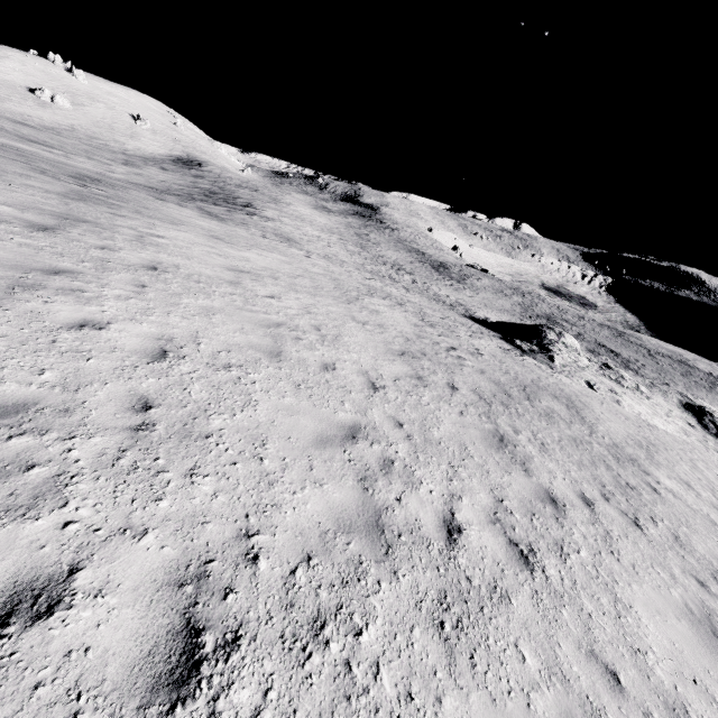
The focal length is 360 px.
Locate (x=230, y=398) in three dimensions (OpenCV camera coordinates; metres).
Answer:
(-1.86, 0.58, 5.20)

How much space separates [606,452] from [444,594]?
9.58 metres

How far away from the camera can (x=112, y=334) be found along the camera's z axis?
5363 mm

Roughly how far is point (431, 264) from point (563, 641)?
72.9 m

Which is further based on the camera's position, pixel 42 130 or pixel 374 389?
pixel 42 130

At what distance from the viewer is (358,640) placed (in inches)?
117

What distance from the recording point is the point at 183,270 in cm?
928

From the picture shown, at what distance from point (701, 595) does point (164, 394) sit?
29.1 feet

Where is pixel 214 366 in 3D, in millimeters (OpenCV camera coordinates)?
(-2336, 118, 5816)

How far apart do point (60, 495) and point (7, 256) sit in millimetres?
5432

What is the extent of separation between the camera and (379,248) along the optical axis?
69.9 m

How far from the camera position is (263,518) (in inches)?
143

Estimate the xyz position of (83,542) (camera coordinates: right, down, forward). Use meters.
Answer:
(-2.11, 1.40, 2.75)

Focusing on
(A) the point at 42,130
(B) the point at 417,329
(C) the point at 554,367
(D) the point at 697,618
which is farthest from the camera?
(A) the point at 42,130

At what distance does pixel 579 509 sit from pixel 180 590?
686cm

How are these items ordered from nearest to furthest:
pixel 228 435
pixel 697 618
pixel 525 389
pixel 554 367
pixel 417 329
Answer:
pixel 228 435, pixel 697 618, pixel 525 389, pixel 417 329, pixel 554 367

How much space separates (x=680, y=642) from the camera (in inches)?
182

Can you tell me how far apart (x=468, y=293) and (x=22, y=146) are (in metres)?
50.9

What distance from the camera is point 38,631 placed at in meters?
2.21

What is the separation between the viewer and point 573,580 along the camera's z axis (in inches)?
190

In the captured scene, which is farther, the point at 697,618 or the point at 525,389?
the point at 525,389

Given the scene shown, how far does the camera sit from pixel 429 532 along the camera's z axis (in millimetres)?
4477

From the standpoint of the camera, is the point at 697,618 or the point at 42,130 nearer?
the point at 697,618
